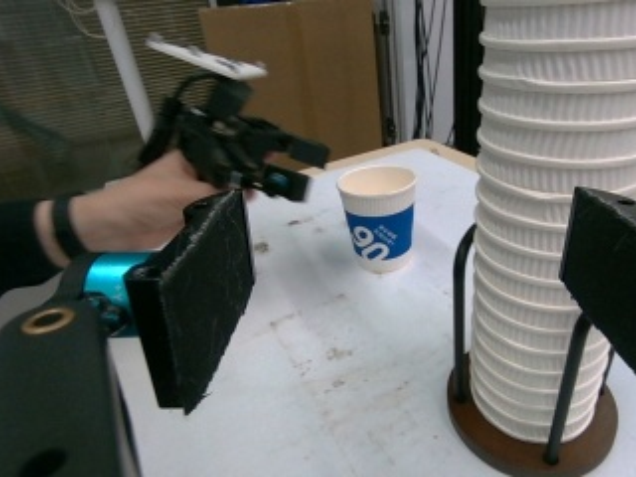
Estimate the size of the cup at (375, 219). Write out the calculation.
Real span ≈ 10.8 cm
Edges: (375, 165), (375, 271)
Span in the image = 271 - 165 = 106 px
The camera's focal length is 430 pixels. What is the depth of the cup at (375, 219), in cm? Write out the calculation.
Depth = focal length × real span / span in the image = 430 × 10.8 / 106 = 43.8 cm
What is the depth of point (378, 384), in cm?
31.9
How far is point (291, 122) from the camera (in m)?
1.879
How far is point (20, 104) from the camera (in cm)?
193.1
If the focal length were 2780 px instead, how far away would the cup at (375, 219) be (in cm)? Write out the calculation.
Depth = focal length × real span / span in the image = 2780 × 10.8 / 106 = 283.2 cm
